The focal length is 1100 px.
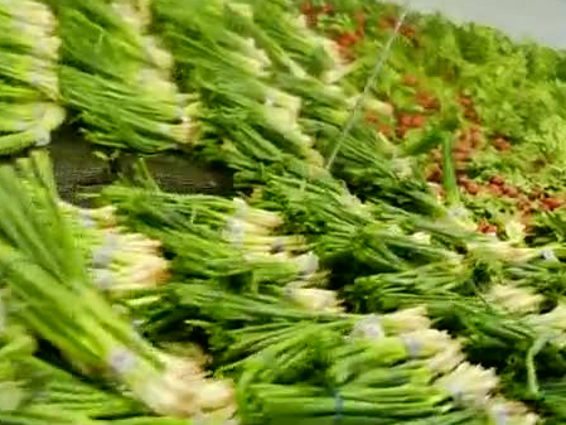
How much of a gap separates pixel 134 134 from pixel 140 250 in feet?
1.63

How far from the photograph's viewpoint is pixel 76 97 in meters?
2.46

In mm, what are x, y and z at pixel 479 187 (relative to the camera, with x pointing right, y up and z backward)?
(517, 66, -2880)

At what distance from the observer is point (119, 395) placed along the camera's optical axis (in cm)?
166

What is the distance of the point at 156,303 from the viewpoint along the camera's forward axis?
1.89 meters

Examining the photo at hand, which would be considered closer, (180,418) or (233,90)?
(180,418)

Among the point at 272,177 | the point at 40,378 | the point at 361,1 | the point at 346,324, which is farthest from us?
the point at 361,1

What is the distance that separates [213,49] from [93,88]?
1.33 ft

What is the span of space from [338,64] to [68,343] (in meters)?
1.65

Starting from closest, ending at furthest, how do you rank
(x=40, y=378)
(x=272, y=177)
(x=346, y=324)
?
(x=40, y=378) → (x=346, y=324) → (x=272, y=177)

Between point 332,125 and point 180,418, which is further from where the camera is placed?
point 332,125

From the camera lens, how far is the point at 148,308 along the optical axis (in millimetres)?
1893

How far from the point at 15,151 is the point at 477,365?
1044 millimetres

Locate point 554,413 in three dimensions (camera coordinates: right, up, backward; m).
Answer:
(0.51, -0.38, -2.08)

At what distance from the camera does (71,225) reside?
197cm

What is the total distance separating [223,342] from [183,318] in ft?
0.33

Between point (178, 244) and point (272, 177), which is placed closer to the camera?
point (178, 244)

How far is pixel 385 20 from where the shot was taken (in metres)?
3.36

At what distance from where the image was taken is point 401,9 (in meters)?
3.46

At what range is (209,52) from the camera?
2765mm

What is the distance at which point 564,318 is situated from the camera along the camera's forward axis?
7.69ft

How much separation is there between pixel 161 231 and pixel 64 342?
48 cm

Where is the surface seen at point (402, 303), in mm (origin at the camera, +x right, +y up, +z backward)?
(235, -178, -2148)
